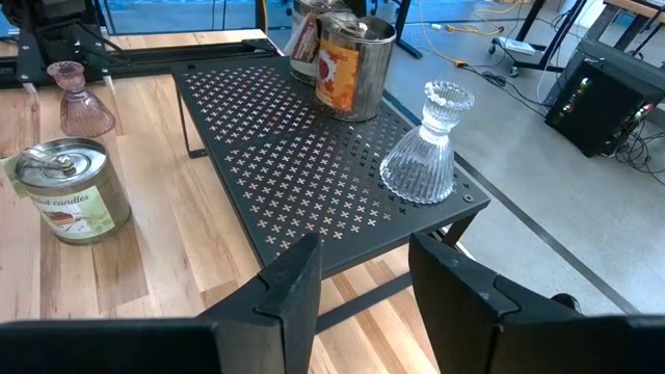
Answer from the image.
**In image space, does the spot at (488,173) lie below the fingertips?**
no

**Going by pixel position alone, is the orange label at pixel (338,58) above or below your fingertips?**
above

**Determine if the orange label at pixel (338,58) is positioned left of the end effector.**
yes

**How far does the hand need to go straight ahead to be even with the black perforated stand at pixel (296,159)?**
0.202 m

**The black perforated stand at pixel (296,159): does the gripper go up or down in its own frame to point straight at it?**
down

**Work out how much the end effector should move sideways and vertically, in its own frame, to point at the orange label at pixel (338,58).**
left 0.012 m and up 0.057 m

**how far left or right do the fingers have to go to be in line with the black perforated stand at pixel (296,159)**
left 0.050 m

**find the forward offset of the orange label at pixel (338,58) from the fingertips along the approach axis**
0.250 m

